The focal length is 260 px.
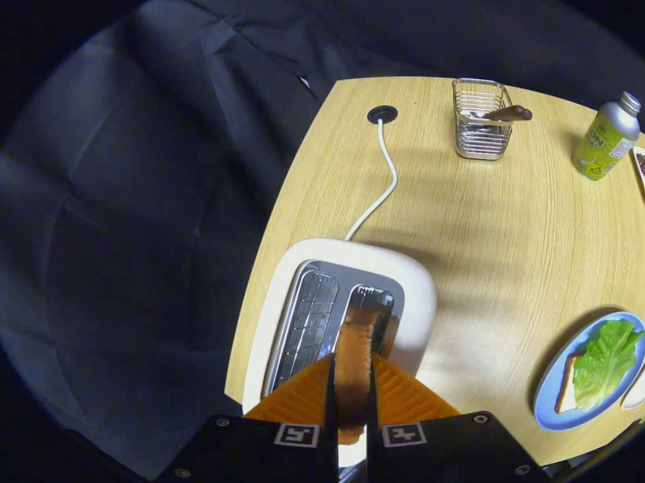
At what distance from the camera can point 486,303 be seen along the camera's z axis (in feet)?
0.854

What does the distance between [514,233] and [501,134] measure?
15.1cm

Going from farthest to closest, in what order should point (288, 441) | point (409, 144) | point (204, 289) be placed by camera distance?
point (204, 289) → point (409, 144) → point (288, 441)

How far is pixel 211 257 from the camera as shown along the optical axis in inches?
26.67

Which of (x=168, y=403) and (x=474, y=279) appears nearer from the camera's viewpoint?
(x=474, y=279)

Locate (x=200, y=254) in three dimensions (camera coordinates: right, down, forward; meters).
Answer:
(-0.335, 0.037, 0.645)

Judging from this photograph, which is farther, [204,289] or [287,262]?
[204,289]

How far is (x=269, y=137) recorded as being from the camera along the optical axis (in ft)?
2.537

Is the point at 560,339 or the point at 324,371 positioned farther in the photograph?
the point at 560,339

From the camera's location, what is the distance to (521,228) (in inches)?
10.27

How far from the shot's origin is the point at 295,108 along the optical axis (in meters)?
0.763

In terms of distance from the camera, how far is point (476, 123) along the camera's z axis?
0.232m

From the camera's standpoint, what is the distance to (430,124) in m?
0.367

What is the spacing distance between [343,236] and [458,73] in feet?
1.933

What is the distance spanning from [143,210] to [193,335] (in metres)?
0.393

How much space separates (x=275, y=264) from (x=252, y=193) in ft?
1.543

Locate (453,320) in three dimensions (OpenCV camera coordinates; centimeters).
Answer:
(16.0, 11.2, 27.4)

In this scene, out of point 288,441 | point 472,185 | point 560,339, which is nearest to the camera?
point 288,441

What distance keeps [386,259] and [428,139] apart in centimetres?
30.6

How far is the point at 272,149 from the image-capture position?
31.41 inches

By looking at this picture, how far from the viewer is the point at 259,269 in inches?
17.76

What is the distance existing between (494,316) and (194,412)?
825 millimetres

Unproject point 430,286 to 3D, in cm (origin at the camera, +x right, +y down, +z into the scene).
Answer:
(7.0, 3.3, 15.5)
